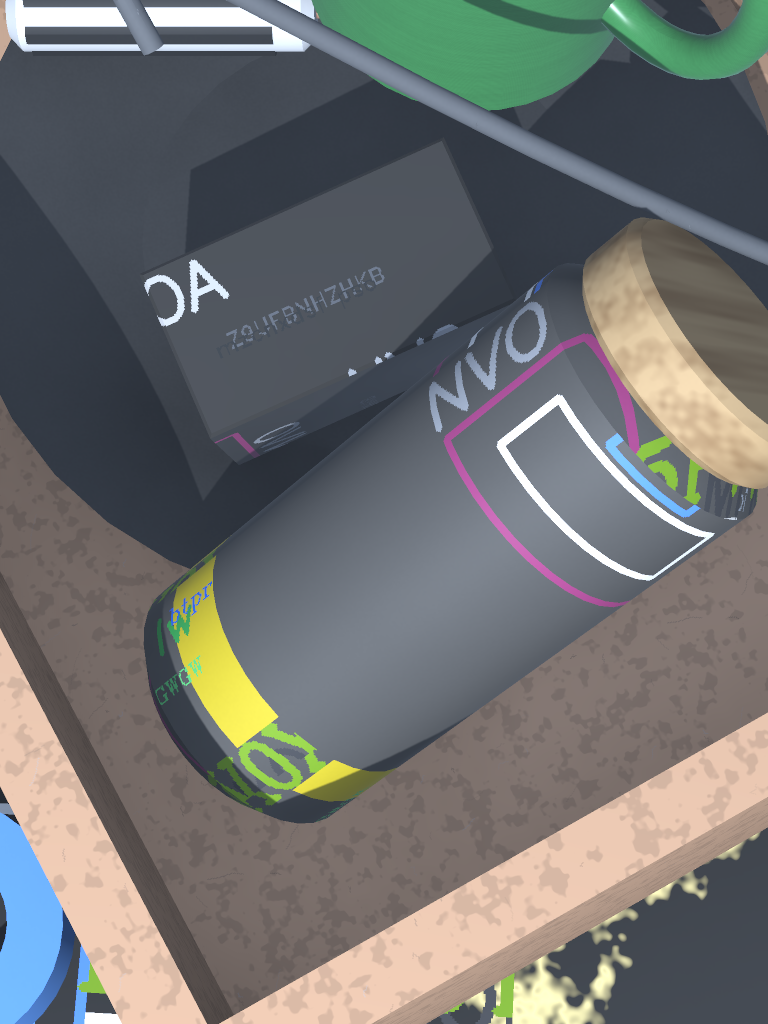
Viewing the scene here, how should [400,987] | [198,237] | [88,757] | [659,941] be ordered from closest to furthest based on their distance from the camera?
1. [400,987]
2. [88,757]
3. [659,941]
4. [198,237]

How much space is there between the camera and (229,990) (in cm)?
51.0

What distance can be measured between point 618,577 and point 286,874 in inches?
5.19

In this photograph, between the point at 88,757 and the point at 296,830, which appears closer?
the point at 88,757

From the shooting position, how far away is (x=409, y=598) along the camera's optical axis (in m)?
0.43

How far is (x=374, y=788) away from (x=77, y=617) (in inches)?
3.25

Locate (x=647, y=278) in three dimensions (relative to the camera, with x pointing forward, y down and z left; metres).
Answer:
(0.410, -0.043, -0.049)

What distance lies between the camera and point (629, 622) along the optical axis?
0.53 metres

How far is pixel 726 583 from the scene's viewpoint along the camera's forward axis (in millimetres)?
534

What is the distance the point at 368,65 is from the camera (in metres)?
0.41

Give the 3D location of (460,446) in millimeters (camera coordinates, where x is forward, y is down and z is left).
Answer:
(425, -13, -15)

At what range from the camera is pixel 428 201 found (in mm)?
490

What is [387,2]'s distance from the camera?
490 mm

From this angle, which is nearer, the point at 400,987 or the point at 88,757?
the point at 400,987

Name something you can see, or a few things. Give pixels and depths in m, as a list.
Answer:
- jar [471,527]: 0.425 m

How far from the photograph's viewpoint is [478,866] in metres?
0.52

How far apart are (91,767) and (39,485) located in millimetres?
97

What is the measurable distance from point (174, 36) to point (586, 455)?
0.18m
